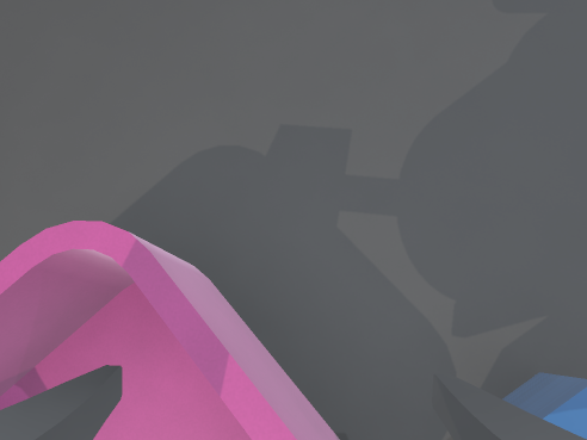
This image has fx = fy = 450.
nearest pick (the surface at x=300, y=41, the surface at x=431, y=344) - The surface at x=431, y=344
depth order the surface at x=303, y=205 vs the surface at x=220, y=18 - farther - The surface at x=220, y=18
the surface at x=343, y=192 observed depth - 17 centimetres
